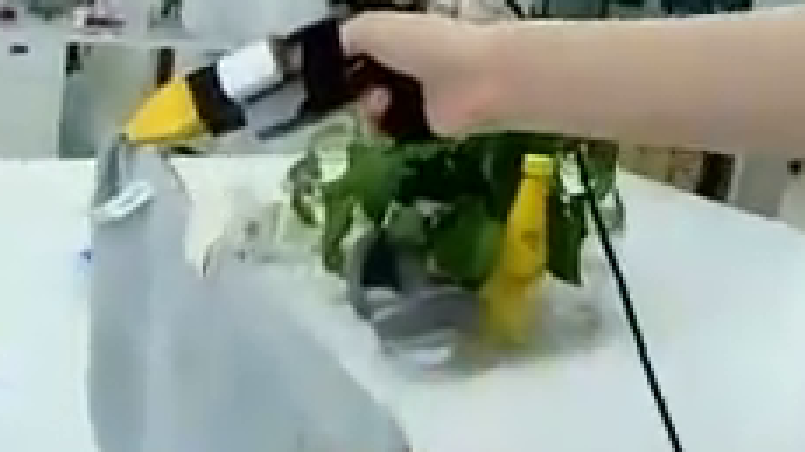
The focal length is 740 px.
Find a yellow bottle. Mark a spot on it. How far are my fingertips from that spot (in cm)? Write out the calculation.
Where the fingertips would meet: at (409, 422), depth ≈ 12.4 cm
Yellow bottle: at (509, 292), depth ≈ 75.2 cm
Ahead = object depth - fingertip depth = 75.2 - 12.4 = 62.8 cm
Right of the fingertips ≈ 9.1 cm
Down from the fingertips ≈ 11.1 cm
Distance = sqrt(ahead^2 + right^2 + down^2) = sqrt(62.8^2 + 9.1^2 + 11.1^2) = 64.4 cm
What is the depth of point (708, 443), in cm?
62.2
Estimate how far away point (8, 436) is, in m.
0.443
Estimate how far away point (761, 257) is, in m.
1.313
